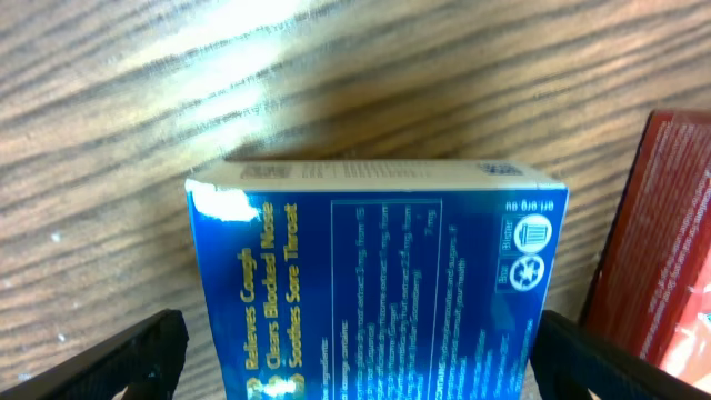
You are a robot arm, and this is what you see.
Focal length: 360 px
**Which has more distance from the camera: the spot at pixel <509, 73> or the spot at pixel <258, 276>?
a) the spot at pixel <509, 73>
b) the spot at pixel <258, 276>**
a) the spot at pixel <509, 73>

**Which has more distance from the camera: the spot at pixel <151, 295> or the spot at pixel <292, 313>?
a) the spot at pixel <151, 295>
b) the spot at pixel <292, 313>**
a) the spot at pixel <151, 295>

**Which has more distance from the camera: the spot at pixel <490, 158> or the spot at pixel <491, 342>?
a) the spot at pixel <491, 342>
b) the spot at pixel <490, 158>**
b) the spot at pixel <490, 158>

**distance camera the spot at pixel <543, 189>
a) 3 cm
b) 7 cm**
b) 7 cm

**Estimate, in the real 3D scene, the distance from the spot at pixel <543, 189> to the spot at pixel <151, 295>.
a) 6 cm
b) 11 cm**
b) 11 cm

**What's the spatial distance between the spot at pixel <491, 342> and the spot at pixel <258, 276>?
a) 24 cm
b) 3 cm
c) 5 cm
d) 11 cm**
c) 5 cm

